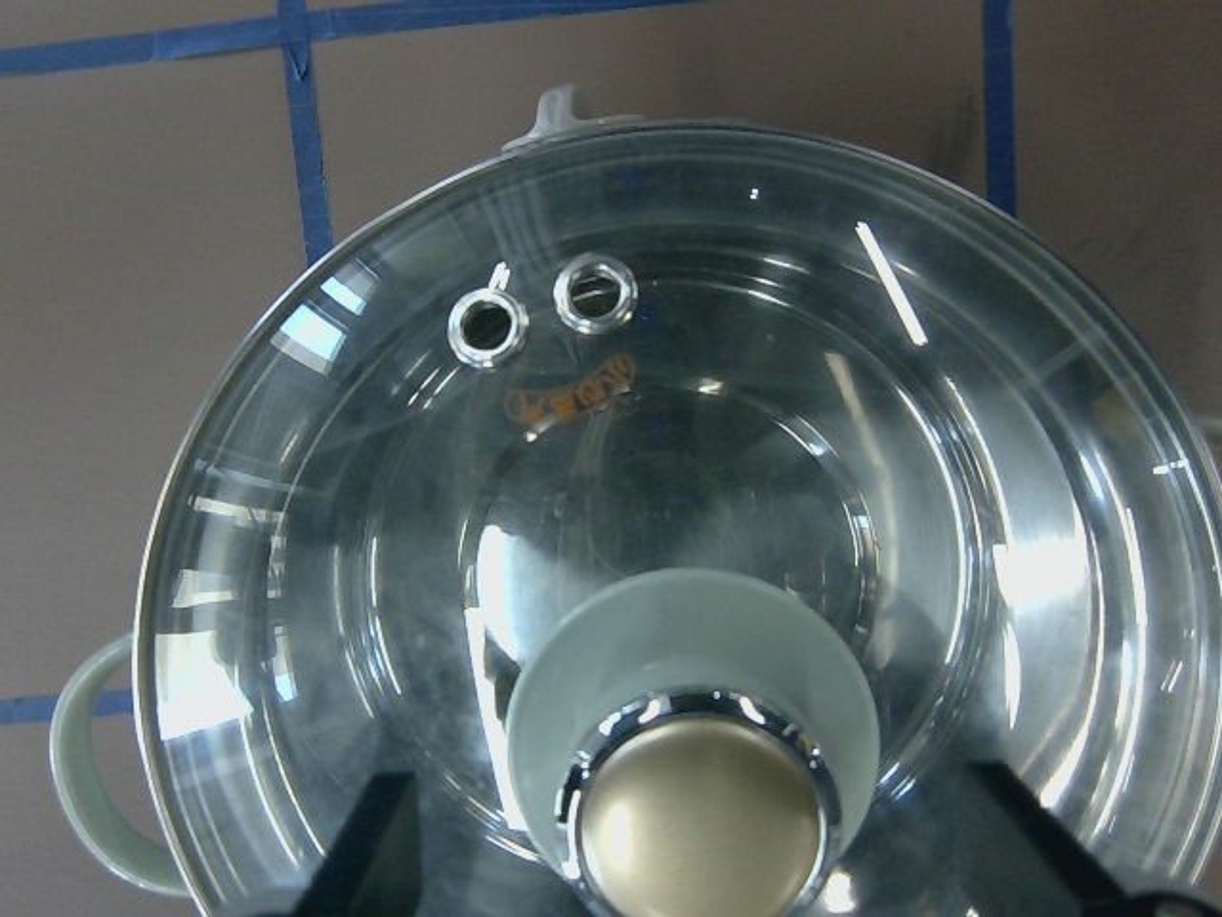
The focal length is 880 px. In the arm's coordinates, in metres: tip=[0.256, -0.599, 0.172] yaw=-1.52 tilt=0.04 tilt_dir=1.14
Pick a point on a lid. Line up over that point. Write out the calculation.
Lid: pixel (569, 449)
Where the gripper would land: (682, 784)
Offset right in the image ≈ -0.030 m
Offset up in the image ≈ 0.053 m
Image right, in the arm's axes = (cos(yaw), sin(yaw)) = (cos(-1.52), sin(-1.52)) = (0.051, -0.999)
Image up, in the arm's axes = (-sin(yaw), cos(yaw)) = (0.999, 0.051)
Move = offset right × image right + offset up × image up = -0.030 × (0.051, -0.999) + 0.053 × (0.999, 0.051) = (0.051, 0.033) m
Target = tip + move = (0.256, -0.599) + (0.051, 0.033) = (0.307, -0.566) m
Distance to move = √(0.051² + 0.033²) = 0.061 m
Already lined up (within 0.02 m)? 0.061 ≥ 0.02, so no
